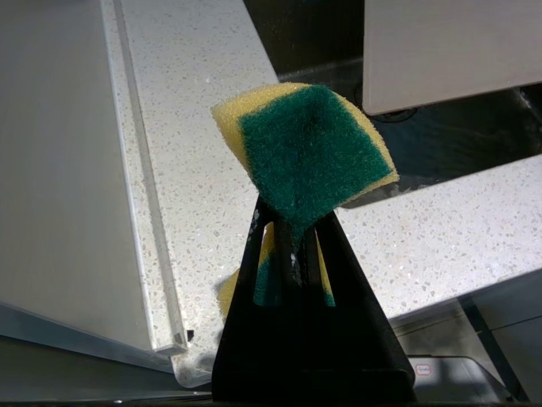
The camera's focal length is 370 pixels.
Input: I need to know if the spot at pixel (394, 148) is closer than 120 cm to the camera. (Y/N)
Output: Y
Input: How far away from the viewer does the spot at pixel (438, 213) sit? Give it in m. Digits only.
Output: 0.293
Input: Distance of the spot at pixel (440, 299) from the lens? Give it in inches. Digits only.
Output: 10.3
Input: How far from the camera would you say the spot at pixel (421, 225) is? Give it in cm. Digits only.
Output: 28.7
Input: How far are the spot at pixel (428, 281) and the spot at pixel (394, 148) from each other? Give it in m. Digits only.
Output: 0.431
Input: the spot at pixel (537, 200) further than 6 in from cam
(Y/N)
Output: Y
